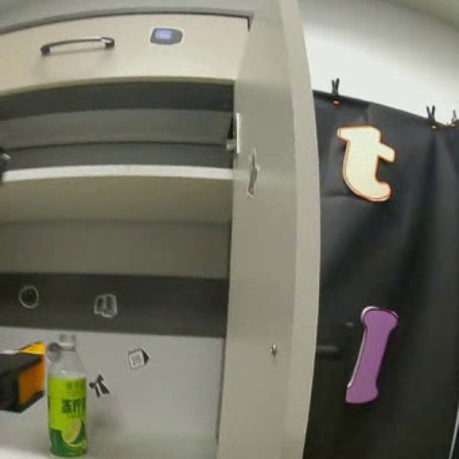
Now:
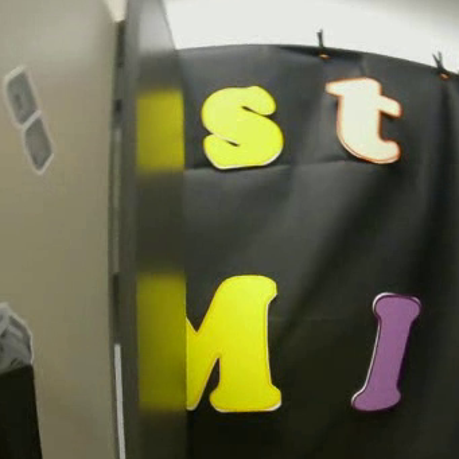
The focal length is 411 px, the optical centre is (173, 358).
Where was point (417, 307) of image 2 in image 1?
[395, 319]
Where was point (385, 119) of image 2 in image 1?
[381, 163]
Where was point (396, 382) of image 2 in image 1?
[375, 381]
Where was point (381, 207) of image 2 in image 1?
[371, 237]
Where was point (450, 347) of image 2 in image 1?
[419, 354]
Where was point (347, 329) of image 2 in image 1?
[334, 335]
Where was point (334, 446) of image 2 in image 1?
[323, 434]
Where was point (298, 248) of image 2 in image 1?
hidden
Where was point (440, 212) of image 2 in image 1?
[418, 242]
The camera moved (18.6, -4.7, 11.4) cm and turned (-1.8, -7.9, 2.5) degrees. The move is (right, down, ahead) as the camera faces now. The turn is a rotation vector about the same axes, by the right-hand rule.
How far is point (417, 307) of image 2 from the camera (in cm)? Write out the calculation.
Match in image 1: (395, 319)
Lens distortion: too large to triangulate
Estimated depth ≈ 79.6 cm
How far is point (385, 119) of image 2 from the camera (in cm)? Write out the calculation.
Match in image 1: (381, 163)
Lens distortion: too large to triangulate
Estimated depth ≈ 72.0 cm
